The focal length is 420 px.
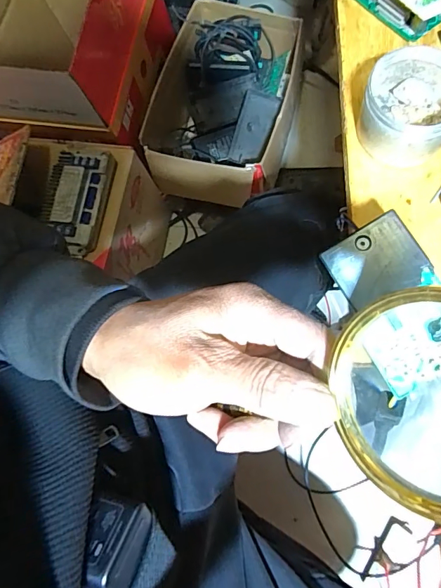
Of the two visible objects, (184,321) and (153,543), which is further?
(153,543)

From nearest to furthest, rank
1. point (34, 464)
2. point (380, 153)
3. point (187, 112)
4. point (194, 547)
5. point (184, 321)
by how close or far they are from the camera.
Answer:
point (184, 321)
point (34, 464)
point (380, 153)
point (194, 547)
point (187, 112)

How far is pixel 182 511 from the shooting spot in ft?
1.428

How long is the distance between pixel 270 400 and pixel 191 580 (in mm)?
345

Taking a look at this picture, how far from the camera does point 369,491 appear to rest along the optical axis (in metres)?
0.824

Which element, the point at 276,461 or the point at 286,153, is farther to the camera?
the point at 286,153

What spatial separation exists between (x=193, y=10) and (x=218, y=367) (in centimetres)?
92.0

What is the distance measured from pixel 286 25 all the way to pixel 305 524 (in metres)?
1.002

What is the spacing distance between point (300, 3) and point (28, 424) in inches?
46.48

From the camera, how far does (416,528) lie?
0.779 m

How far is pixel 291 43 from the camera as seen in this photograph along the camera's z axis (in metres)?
0.871

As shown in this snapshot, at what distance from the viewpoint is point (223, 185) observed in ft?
2.710

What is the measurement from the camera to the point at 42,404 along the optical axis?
32.2cm

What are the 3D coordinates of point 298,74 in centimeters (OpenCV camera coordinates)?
(17.3, -48.6, 87.0)

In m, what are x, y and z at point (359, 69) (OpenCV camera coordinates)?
(0.142, -0.228, 0.394)

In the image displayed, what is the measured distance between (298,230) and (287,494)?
0.565 meters

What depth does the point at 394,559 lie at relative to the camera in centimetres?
75.3

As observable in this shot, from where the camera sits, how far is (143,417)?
42.3 centimetres

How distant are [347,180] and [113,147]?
1.520 feet

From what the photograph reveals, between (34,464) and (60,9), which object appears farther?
(60,9)

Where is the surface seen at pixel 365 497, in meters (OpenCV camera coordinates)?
(0.278, 0.374, 0.824)

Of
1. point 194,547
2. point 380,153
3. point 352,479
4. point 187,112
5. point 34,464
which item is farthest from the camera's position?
point 187,112

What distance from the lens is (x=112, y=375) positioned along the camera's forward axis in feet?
0.714
